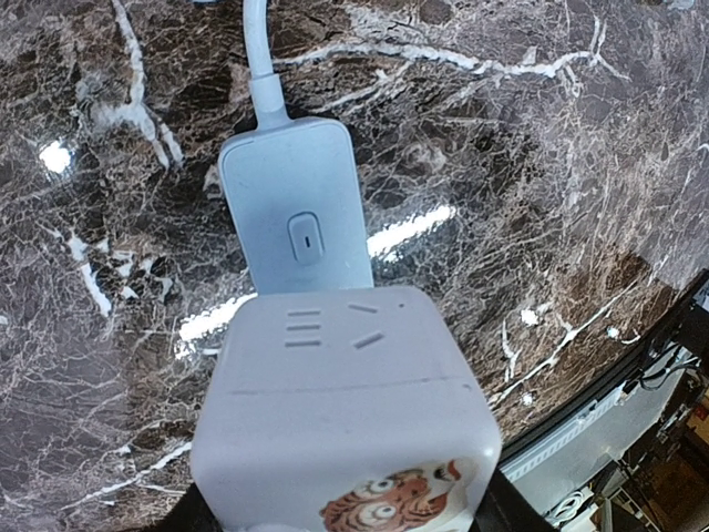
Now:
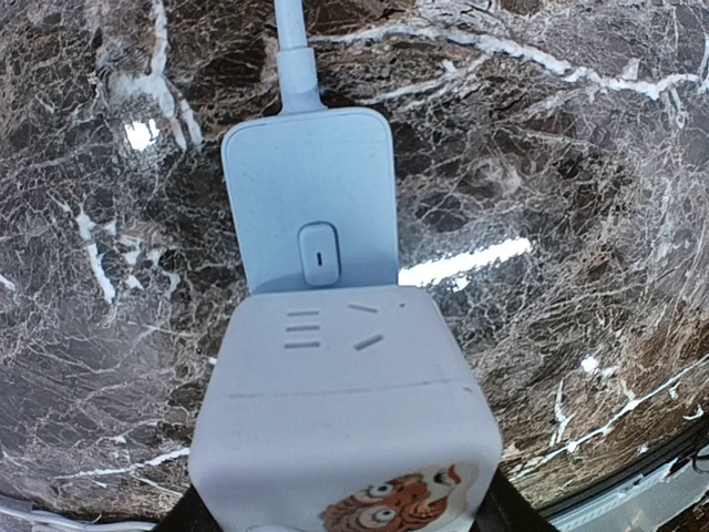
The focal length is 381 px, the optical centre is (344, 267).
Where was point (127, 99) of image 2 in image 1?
[110, 127]
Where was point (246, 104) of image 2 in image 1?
[218, 122]
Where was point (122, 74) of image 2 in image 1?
[103, 105]
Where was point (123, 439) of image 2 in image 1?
[127, 449]
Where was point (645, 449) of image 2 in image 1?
[593, 375]
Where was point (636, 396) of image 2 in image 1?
[573, 327]
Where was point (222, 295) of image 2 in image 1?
[210, 289]
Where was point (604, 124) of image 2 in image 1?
[510, 104]
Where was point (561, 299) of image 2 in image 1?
[491, 250]
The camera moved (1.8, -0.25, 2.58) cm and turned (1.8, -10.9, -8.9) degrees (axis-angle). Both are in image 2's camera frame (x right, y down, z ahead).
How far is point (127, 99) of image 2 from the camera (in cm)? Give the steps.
In image 1: (110, 127)
Lens distortion: too large to triangulate
Estimated depth ≈ 10.2 cm
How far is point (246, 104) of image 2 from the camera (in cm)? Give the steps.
In image 1: (218, 122)
Lens distortion: too large to triangulate
Estimated depth ≈ 10.8 cm
